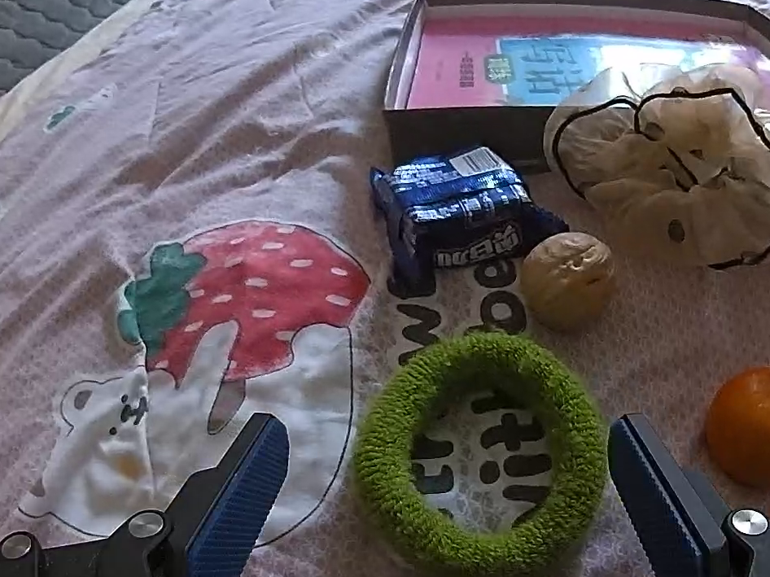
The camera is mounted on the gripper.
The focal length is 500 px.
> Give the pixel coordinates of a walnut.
(x=569, y=282)
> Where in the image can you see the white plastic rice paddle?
No white plastic rice paddle in view.
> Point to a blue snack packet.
(x=461, y=209)
